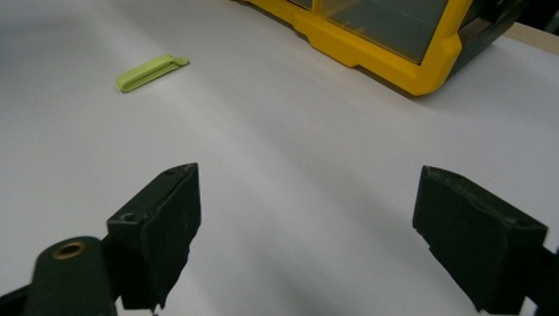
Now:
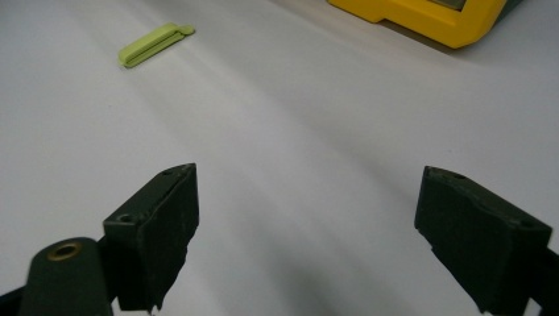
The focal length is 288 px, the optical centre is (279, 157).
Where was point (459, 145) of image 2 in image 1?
[415, 180]
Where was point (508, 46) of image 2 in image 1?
[460, 97]
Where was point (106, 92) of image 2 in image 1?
[101, 114]
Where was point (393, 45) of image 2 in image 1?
[365, 88]
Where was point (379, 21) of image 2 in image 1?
[353, 66]
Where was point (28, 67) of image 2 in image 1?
[26, 85]
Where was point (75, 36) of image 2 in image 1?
[75, 58]
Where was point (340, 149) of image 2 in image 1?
[313, 179]
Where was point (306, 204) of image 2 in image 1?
[280, 227]
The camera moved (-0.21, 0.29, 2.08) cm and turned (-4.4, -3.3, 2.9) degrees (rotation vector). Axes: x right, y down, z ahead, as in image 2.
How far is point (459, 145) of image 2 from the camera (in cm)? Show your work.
Match in image 1: (415, 180)
Lens distortion: small
Corrected for the turn = (415, 180) rotated by (4.4, 3.3, -2.9) degrees = (436, 151)
Parallax in x = 436 − 459 = -23 px
Pixels from centre = 436 − 279 = 157 px
Depth = (focal length × move right − pixels from centre × move ahead) / parallax = (288 × (-0.21) − 157 × 2.08) / (-23) = (-60.48 − 326.56) / (-23) = -387.04 / (-23) = 16.8 cm
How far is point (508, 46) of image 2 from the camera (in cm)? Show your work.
Match in image 1: (460, 97)
Lens distortion: small
Corrected for the turn = (460, 97) rotated by (4.4, 3.3, -2.9) degrees = (484, 60)
Parallax in x = 484 − 508 = -24 px
Pixels from centre = 484 − 279 = 205 px
Depth = (focal length × move right − pixels from centre × move ahead) / parallax = (288 × (-0.21) − 205 × 2.08) / (-24) = (-60.48 − 426.4) / (-24) = -486.88 / (-24) = 20.3 cm
